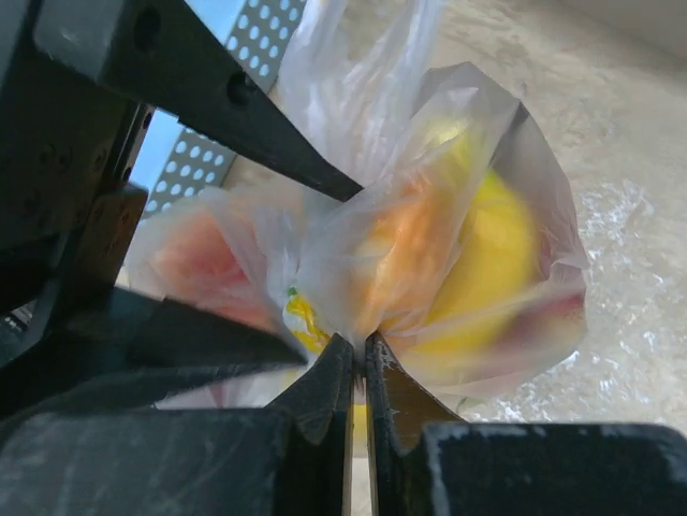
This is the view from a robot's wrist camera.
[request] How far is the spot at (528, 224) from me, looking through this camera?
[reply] That's 171 millimetres.
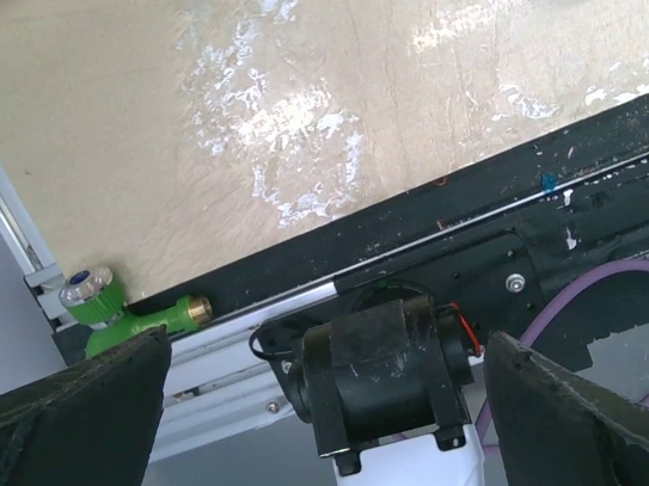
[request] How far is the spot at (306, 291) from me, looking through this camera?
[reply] That's 382 millimetres.
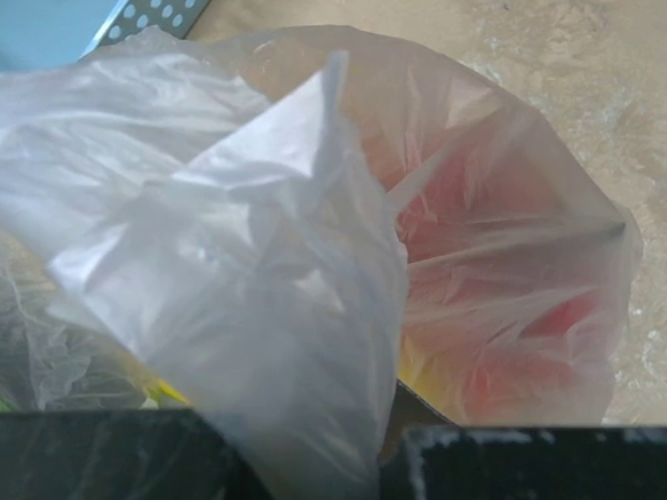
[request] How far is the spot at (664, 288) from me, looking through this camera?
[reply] That's 339 millimetres.
